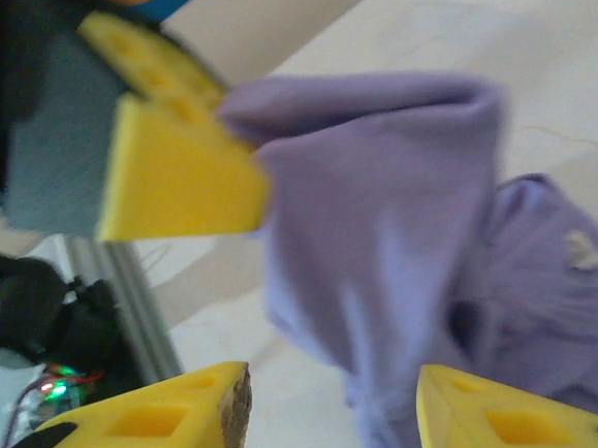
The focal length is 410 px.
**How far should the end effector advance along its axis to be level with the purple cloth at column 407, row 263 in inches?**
~1.2in.

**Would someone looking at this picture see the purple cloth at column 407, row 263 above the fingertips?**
Yes.

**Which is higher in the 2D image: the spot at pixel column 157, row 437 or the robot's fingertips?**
The robot's fingertips.

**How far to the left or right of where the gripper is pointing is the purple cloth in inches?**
0.8in to the right.

